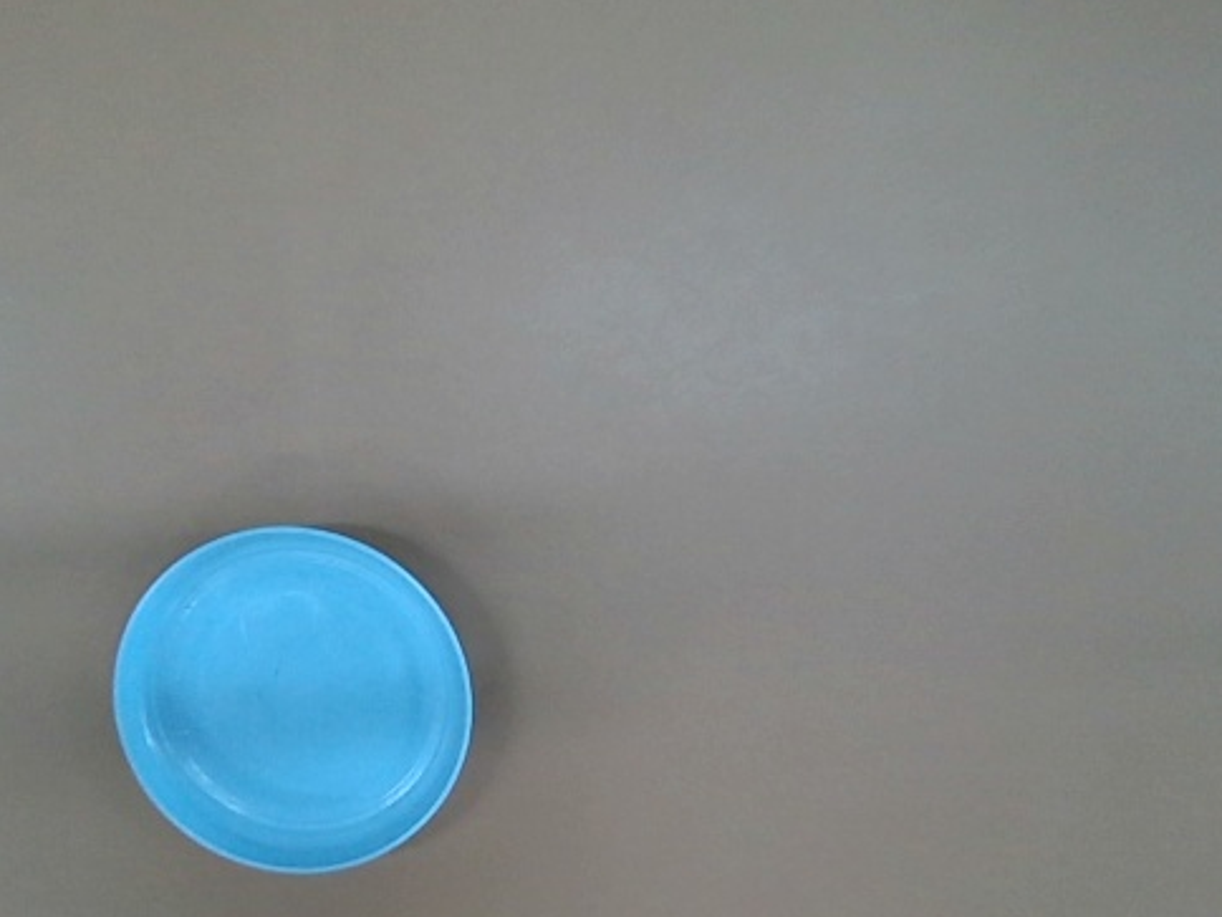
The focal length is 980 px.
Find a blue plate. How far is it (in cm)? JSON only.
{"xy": [294, 675], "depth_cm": 55.3}
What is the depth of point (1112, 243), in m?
0.507
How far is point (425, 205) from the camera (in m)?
0.510
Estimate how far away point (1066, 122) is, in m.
0.497
